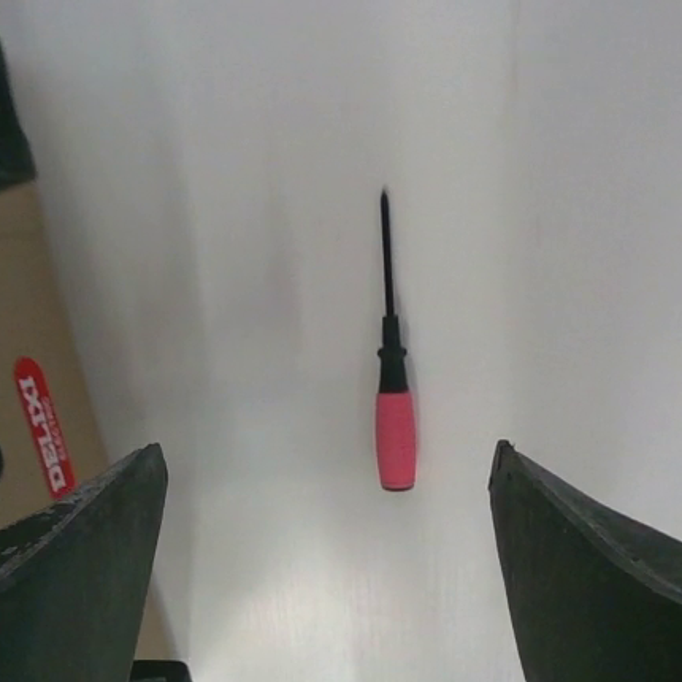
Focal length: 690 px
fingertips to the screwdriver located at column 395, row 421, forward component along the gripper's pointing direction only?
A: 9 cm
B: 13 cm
B
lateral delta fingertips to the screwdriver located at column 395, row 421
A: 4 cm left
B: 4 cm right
B
